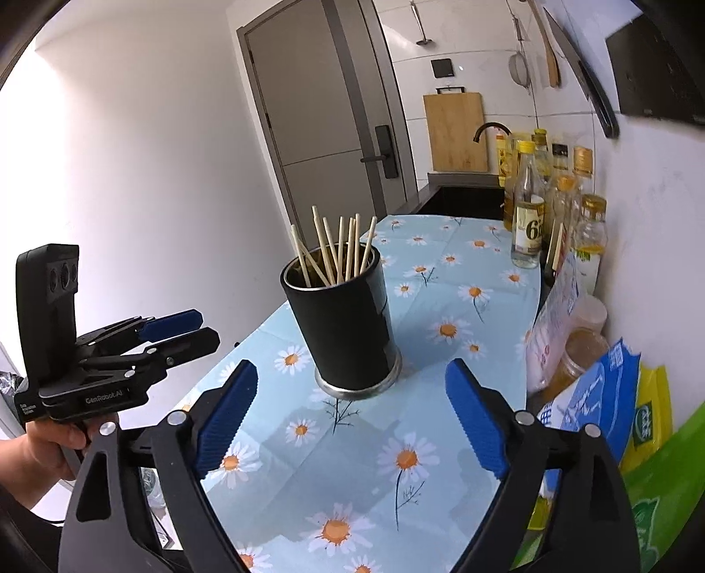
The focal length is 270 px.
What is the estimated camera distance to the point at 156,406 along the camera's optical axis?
3.769ft

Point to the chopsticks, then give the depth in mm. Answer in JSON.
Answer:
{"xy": [339, 249], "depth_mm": 318}

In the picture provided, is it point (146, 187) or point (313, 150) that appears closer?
point (146, 187)

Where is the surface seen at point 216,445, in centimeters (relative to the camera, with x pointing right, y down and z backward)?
(-4.2, 4.8, -6.8)

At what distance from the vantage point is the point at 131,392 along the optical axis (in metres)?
0.103

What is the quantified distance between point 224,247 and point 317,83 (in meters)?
1.095

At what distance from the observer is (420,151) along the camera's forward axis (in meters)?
1.125

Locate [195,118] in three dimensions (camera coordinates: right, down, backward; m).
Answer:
(-0.872, -0.985, -1.111)

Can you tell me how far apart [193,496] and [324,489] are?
0.244 m

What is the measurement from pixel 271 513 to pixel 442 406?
0.755ft

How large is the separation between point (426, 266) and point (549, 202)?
0.291 meters

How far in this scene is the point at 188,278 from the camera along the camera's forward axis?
1310mm

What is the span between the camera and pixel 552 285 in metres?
0.391

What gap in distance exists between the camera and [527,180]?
15.23 inches

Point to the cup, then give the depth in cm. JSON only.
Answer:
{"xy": [346, 326], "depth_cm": 26.7}

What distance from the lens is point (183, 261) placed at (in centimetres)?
127.2

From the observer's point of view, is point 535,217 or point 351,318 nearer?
point 351,318

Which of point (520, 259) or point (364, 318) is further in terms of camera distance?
point (520, 259)

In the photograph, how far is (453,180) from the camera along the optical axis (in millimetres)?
1079
